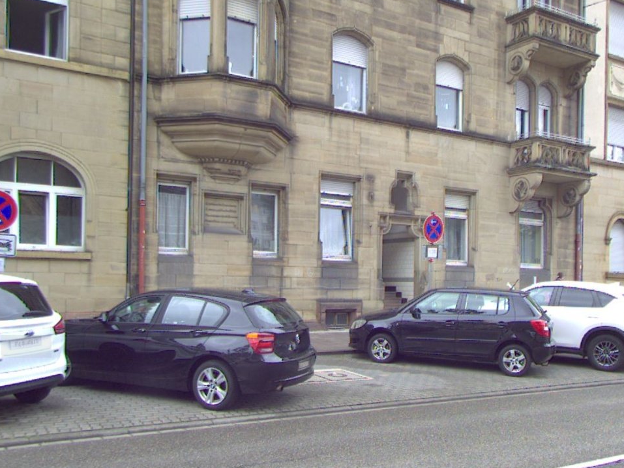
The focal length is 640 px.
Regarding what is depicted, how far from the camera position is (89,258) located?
1329 centimetres

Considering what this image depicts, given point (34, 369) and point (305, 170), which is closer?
point (34, 369)

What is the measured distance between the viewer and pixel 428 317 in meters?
11.9

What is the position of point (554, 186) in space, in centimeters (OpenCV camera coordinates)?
(789, -148, 2111)

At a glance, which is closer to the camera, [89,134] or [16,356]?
[16,356]

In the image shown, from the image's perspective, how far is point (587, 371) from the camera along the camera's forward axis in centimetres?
1179

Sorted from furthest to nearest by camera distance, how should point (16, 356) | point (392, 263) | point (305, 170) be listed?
1. point (392, 263)
2. point (305, 170)
3. point (16, 356)

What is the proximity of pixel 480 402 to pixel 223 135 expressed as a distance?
8.13m

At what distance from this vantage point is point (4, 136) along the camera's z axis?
41.2 feet

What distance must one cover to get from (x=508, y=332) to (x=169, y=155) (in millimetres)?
7999

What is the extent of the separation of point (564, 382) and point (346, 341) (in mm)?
4220

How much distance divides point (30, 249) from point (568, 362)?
1088 centimetres

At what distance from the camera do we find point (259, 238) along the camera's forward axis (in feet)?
52.8

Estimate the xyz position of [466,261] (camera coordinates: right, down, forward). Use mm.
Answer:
(4612, 789, 19175)

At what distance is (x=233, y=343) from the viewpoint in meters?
7.71

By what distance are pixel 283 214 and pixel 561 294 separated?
6564 mm

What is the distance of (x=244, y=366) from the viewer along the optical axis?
770 centimetres

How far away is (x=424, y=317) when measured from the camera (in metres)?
12.0

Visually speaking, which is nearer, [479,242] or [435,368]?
[435,368]

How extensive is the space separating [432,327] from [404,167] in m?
6.85

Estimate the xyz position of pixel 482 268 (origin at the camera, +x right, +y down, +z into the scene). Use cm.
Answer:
(512, 99, 1928)

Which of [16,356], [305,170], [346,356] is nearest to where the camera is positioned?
[16,356]

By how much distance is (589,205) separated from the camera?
22.2 metres
